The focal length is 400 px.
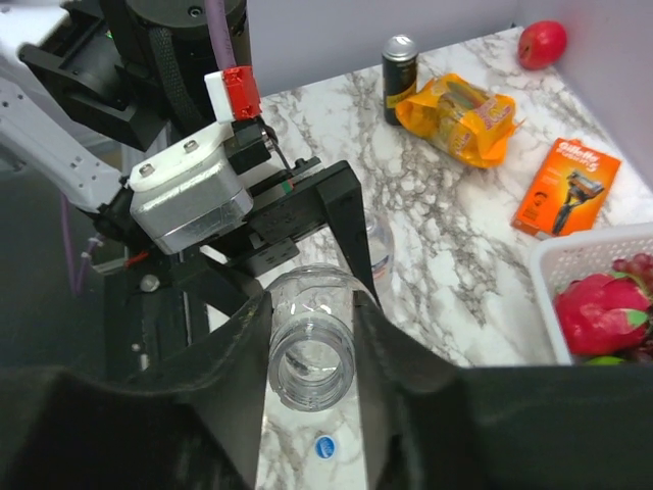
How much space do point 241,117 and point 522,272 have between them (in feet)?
1.767

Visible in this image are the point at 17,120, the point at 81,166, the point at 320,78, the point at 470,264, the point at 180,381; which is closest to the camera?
the point at 180,381

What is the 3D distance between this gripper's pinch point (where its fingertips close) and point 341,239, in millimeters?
83

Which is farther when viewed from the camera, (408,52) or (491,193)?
(491,193)

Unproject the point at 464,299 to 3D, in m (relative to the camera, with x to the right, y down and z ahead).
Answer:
(0.194, 0.075, 0.572)

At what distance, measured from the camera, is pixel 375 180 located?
2.229 feet

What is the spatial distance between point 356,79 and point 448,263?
0.424m

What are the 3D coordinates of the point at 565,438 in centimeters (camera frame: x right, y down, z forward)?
(1.8, 1.5, 3.0)

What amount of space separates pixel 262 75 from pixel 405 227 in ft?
1.403

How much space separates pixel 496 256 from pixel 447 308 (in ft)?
0.367

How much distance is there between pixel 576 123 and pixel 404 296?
0.440m

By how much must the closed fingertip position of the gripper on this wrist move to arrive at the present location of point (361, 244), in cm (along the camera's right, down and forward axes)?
(2.5, -2.1, 8.7)

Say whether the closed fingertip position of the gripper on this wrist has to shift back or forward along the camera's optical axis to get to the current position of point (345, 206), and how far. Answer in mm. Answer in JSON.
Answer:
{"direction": "forward", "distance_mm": 61}

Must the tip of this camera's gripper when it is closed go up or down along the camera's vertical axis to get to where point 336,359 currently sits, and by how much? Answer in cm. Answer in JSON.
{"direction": "down", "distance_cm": 1.9}

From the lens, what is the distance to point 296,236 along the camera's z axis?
0.860 ft

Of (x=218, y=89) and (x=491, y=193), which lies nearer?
(x=218, y=89)

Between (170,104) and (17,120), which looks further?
(17,120)

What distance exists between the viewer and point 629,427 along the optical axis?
0.102ft

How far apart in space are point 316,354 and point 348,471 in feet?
1.414

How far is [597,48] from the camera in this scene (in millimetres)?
641

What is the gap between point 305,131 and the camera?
74.5cm

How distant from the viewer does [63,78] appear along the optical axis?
0.778 ft

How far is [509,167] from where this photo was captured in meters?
0.660

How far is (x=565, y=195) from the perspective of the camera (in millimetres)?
602

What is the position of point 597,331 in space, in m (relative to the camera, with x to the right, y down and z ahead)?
(0.305, 0.096, 0.451)

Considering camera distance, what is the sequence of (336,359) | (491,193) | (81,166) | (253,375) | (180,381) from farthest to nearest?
(491,193), (81,166), (336,359), (253,375), (180,381)

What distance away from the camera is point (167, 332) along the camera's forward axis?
60.3cm
